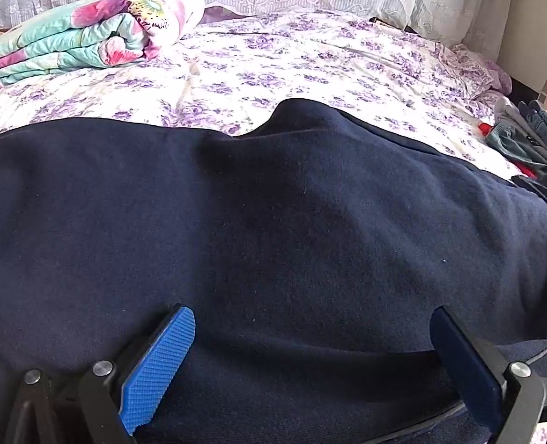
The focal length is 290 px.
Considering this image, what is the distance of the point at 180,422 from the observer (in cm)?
7.3

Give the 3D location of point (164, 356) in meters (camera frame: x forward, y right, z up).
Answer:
(0.081, -0.037, -0.043)

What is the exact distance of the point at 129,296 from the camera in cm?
9.6

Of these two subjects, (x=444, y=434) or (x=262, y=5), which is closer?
(x=444, y=434)

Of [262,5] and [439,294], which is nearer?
[439,294]

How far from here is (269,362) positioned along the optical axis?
9.4cm

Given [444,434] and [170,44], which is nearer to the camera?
[444,434]

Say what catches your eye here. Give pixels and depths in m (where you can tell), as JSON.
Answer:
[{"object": "folded floral quilt", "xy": [79, 34]}, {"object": "flowered bed sheet", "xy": [230, 77], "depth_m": 0.357}]

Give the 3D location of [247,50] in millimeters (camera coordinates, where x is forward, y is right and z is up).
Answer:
(540, -65, 367)

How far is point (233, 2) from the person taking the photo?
2.020 ft

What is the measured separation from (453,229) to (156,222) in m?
0.153

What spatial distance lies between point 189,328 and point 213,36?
2.195 ft

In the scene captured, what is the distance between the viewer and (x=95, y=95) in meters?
0.243

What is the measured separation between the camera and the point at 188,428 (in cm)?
7.2

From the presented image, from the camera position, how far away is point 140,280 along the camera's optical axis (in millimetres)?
102

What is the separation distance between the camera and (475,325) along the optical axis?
0.367 ft

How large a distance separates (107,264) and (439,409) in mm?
137

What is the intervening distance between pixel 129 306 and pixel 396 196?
0.136 m
